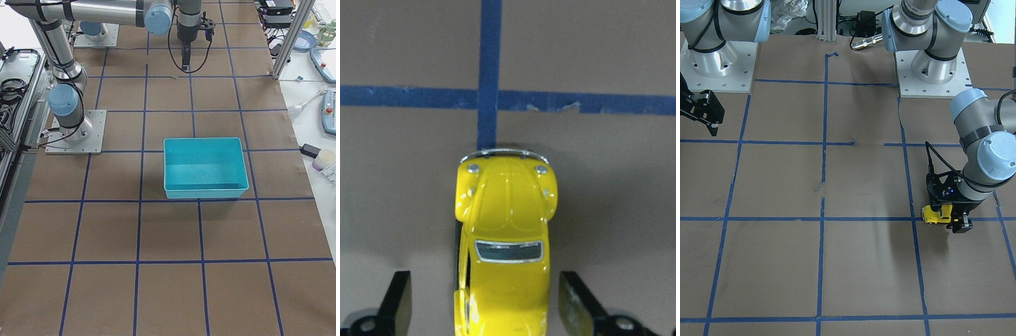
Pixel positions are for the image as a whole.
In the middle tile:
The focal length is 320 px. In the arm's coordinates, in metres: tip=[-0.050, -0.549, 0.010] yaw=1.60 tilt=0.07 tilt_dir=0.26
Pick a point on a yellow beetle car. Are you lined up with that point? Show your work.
Yellow beetle car: pixel (508, 231)
Going straight down, the gripper lands at: (483, 285)
Error right in the image ≈ 0.009 m
Error up in the image ≈ 0.033 m
Image right, in the arm's axes = (cos(yaw), sin(yaw)) = (cos(1.60), sin(1.60)) = (-0.029, 1.000)
Image up, in the arm's axes = (-sin(yaw), cos(yaw)) = (-1.000, -0.029)
Move = error right · image right + error up · image up = 0.009 · (-0.029, 1.000) + 0.033 · (-1.000, -0.029) = (-0.033, 0.008) m
New position = tip + move = (-0.050, -0.549) + (-0.033, 0.008) = (-0.083, -0.541) m
Length of the move = √((-0.033)² + 0.008²) = 0.034 m
Lined up (within 0.02 m)? 0.034 ≥ 0.02, so no
